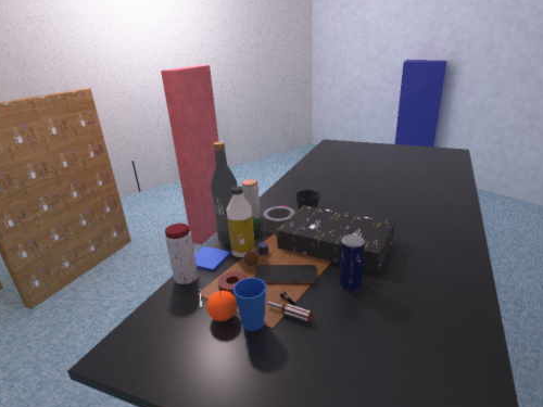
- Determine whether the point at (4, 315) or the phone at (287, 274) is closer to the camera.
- the phone at (287, 274)
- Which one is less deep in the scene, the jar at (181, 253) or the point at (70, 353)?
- the jar at (181, 253)
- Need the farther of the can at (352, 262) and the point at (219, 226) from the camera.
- the point at (219, 226)
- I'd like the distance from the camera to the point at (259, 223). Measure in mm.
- about 1118 millimetres
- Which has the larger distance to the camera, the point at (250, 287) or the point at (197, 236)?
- the point at (197, 236)
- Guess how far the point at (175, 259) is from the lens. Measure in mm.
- about 882 millimetres
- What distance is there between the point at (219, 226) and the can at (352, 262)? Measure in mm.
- about 434 millimetres
